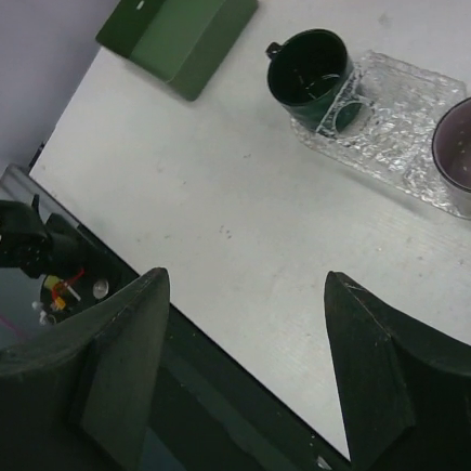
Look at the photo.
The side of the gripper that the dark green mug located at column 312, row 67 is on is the right.
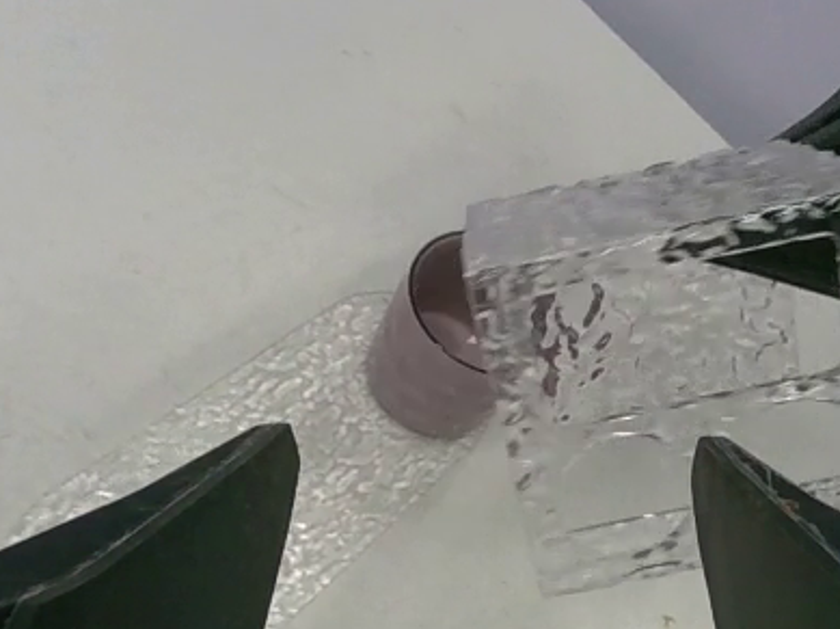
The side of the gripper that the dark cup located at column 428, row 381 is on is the left.
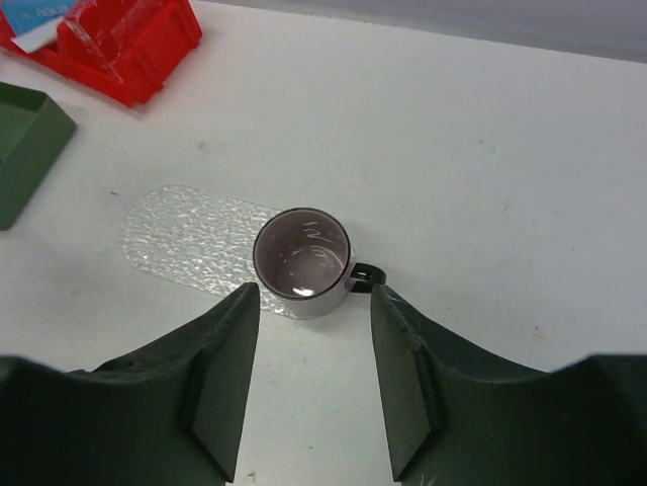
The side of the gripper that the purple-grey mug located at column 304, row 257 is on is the left.
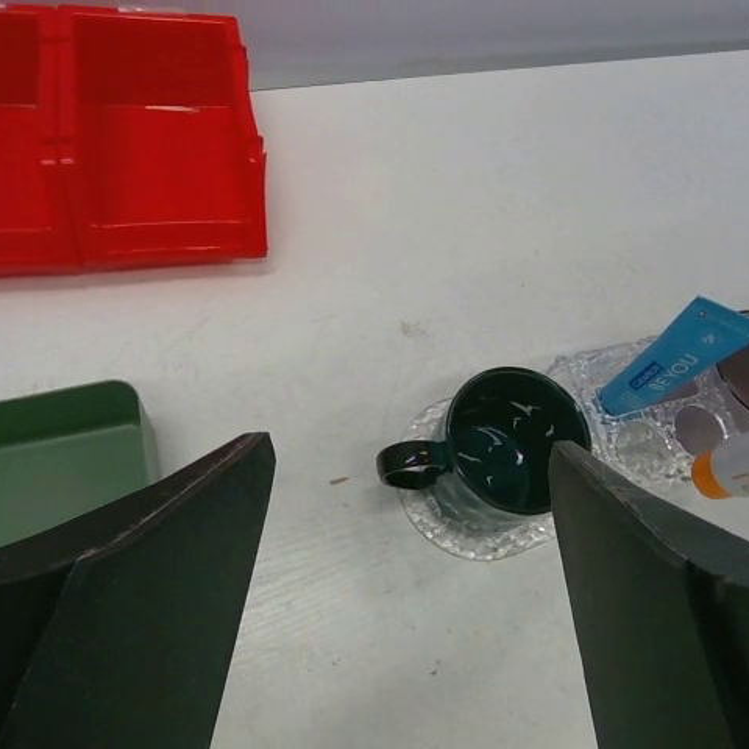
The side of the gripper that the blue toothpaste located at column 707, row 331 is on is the right.
